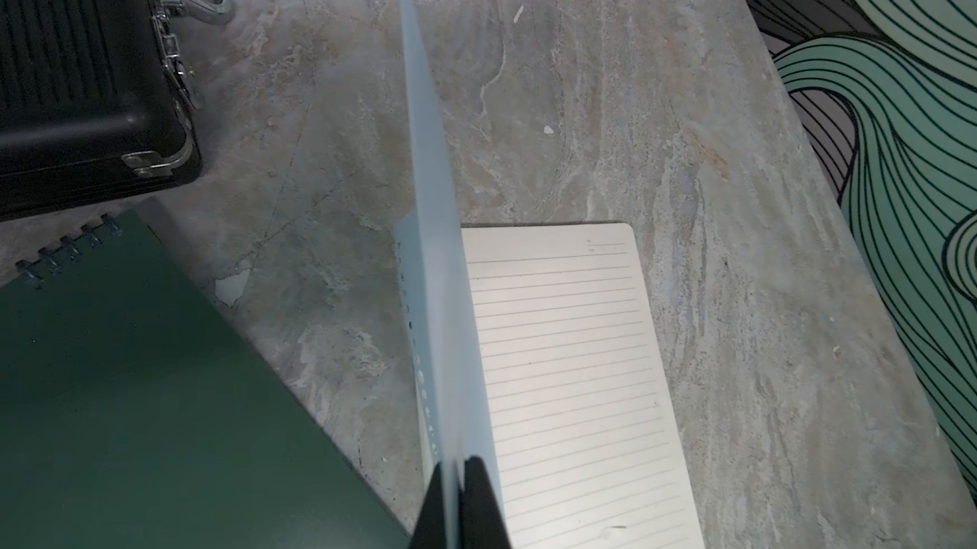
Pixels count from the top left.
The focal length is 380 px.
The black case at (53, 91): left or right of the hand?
left
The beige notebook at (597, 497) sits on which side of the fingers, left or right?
right
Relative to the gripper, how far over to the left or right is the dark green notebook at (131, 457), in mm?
left by 156
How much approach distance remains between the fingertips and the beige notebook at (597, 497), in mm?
87
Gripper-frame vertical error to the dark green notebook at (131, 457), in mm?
down by 72
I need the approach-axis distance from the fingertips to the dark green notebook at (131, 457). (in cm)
5.7
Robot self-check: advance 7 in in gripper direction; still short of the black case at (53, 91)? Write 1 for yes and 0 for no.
0
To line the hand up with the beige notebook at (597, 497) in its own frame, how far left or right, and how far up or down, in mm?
right by 88, down by 149
